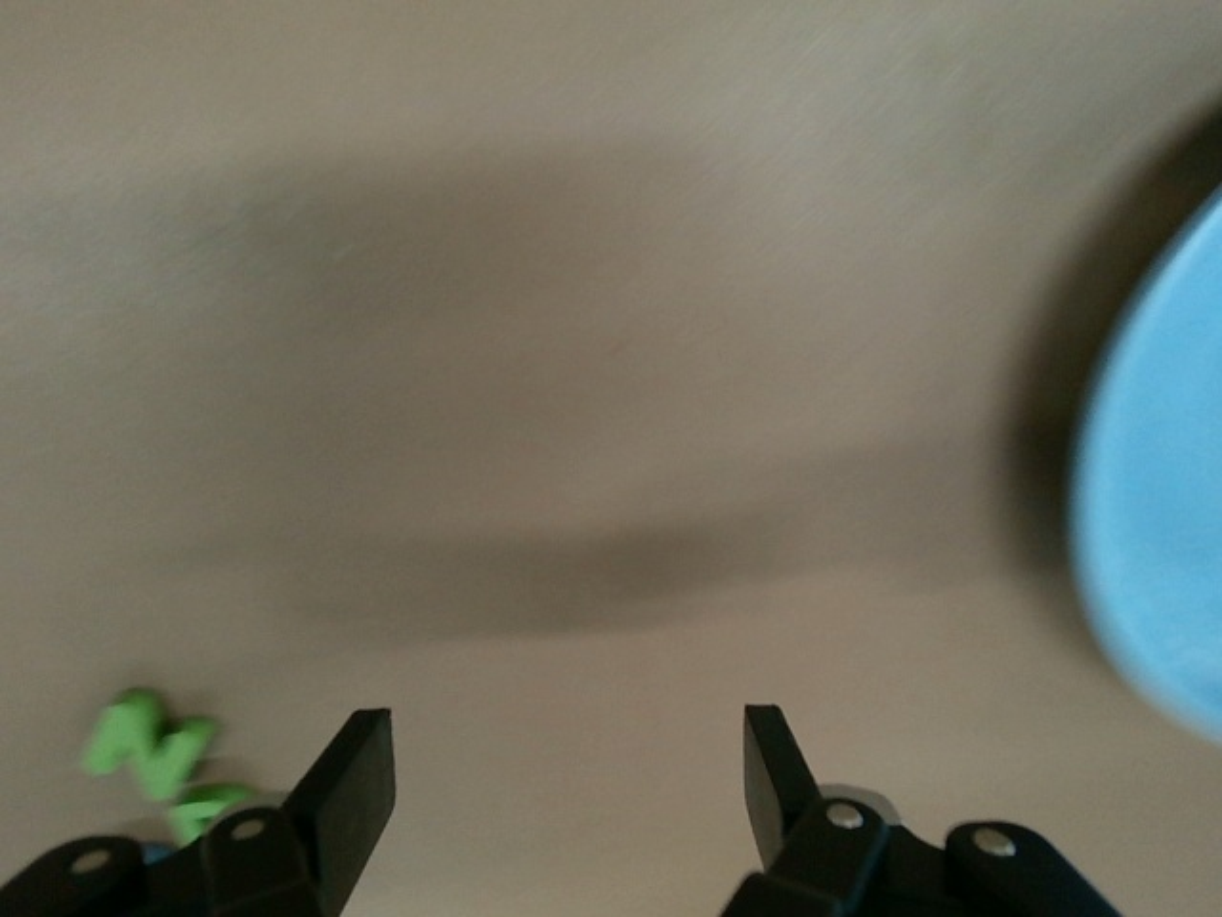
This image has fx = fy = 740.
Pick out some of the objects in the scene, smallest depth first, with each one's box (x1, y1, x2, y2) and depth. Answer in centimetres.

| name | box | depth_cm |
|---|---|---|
| blue round plate | [1071, 195, 1222, 741] | 19.2 |
| green letter toy | [84, 690, 218, 800] | 23.2 |
| green letter toy | [168, 785, 254, 846] | 24.4 |

